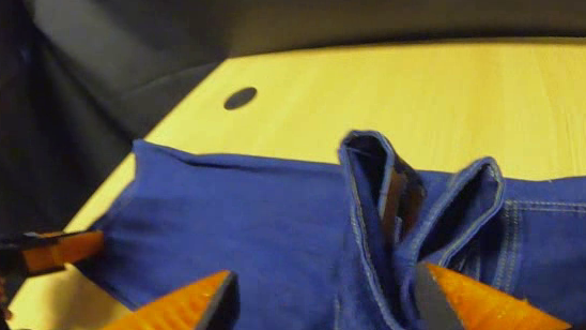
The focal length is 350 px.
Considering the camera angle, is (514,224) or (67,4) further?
(67,4)

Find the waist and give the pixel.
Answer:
(423,208)

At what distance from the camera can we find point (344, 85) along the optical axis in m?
0.435

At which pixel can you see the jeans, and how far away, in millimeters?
(241, 241), 311 millimeters

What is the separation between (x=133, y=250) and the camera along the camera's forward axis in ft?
1.129

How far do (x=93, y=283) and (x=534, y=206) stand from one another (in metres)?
0.436

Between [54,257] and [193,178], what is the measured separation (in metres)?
0.196

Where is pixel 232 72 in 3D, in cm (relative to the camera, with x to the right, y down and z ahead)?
(-10.7, -17.8, 56.8)

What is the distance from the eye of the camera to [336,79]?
450 millimetres

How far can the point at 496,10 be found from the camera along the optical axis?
33.0 centimetres

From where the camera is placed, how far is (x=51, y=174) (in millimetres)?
711

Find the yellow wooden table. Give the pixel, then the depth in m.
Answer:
(561, 90), 0.290 m

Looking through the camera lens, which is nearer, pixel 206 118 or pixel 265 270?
pixel 265 270

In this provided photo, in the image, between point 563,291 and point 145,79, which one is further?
point 145,79

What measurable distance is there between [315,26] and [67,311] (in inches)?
21.37

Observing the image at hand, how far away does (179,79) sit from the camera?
0.634 m

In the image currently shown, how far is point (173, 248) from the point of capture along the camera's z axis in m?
0.332

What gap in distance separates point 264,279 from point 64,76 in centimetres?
74.9

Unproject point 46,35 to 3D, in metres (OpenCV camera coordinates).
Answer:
(-0.595, -0.316, 0.601)

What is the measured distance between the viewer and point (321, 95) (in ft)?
1.437
